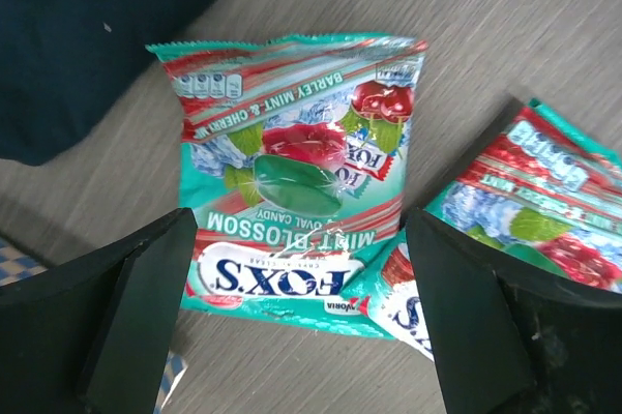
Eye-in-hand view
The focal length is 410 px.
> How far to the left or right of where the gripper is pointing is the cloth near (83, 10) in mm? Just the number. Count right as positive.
-108
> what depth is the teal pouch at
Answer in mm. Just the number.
218
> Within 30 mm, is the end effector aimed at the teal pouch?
no
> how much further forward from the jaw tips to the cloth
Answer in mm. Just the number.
107
